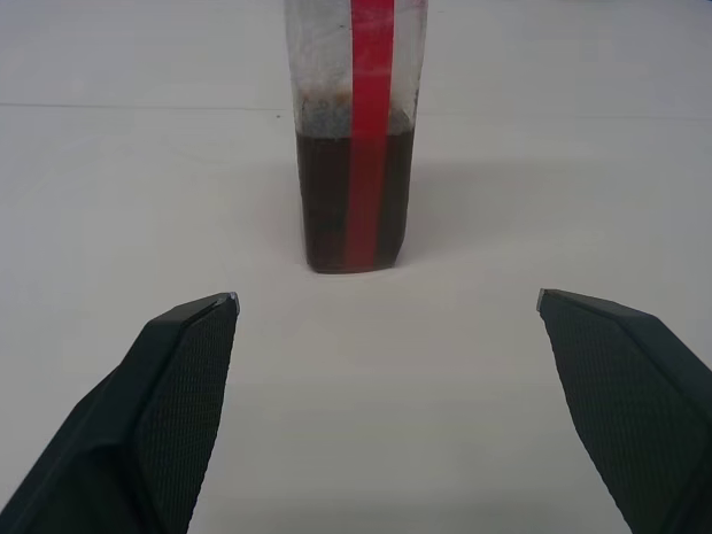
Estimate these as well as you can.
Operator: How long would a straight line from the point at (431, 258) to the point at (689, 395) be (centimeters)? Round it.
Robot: 15 centimeters.
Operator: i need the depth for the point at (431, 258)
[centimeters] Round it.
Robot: 21 centimeters.
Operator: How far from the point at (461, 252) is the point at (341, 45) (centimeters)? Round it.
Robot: 10 centimeters.
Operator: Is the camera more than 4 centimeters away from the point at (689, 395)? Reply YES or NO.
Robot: YES.
